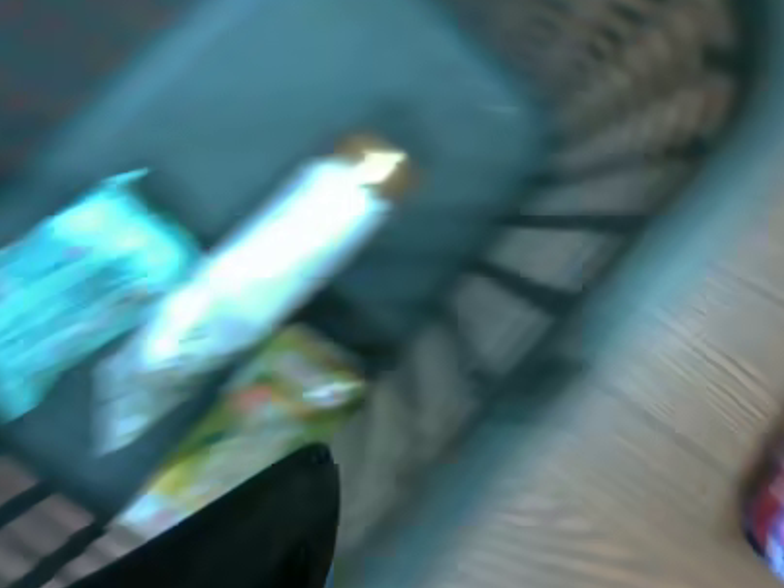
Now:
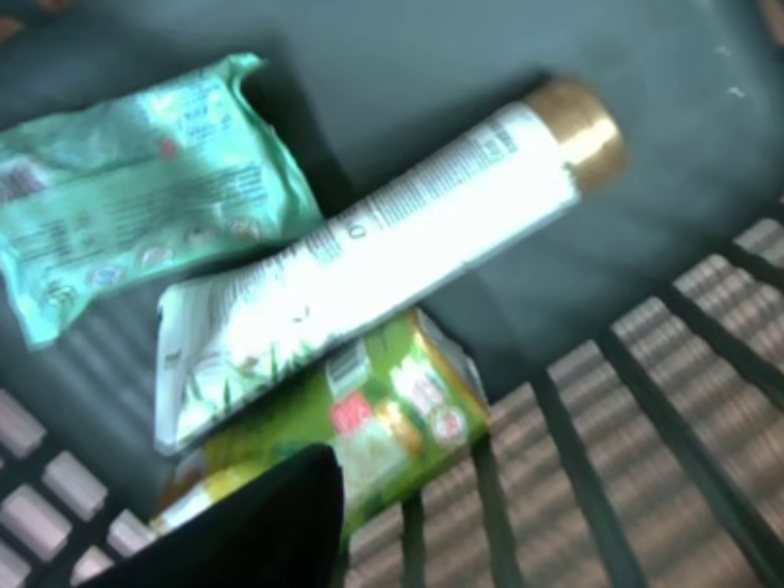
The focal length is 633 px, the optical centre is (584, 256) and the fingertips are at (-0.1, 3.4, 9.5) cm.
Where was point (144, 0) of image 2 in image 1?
[58, 153]
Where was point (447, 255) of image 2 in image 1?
[298, 273]
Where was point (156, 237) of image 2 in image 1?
[95, 309]
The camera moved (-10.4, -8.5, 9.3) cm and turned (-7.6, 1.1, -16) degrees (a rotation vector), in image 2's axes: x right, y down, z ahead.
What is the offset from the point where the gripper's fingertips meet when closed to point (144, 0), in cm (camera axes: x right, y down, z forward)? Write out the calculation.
In image 1: (58, 153)
Lens distortion: small
Corrected for the turn = (58, 153) rotated by (7.6, -1.1, 16) degrees = (76, -91)
Disparity in y = -91 - 0 = -91 px
Pixels from centre = -91 - 256 = -347 px
Depth = (focal length · move down - pixels from centre · move ahead) / disparity = (633 · (-8.5) - (-347) · 9.3) / (-91) = (-5380.5 - (-3227.1)) / (-91) = -2153.4 / (-91) = 23.7 cm
Right of the camera ≈ -16.7 cm
Down from the camera ≈ -9.7 cm
Offset = (right, down, depth) - fingertips = (-16.7, -9.7, 23.7) - (-0.1, 3.4, 9.5) = (-16.6, -13.1, 14.2) cm
Would the fingertips close on that exact spot? no
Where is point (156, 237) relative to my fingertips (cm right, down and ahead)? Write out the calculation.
In image 1: (95, 309)
Lens distortion: small
Corrected for the turn = (95, 309) rotated by (7.6, -1.1, 16) degrees = (86, 84)
Disparity in y = 84 - 237 = -153 px
Pixels from centre = 84 - 256 = -172 px
Depth = (focal length · move down - pixels from centre · move ahead) / disparity = (633 · (-8.5) - (-172) · 9.3) / (-153) = (-5380.5 - (-1599.6)) / (-153) = -3780.9 / (-153) = 24.7 cm
Right of the camera ≈ -16.9 cm
Down from the camera ≈ -0.7 cm
Offset = (right, down, depth) - fingertips = (-16.9, -0.7, 24.7) - (-0.1, 3.4, 9.5) = (-16.8, -4.1, 15.2) cm
Would the fingertips close on that exact spot? no
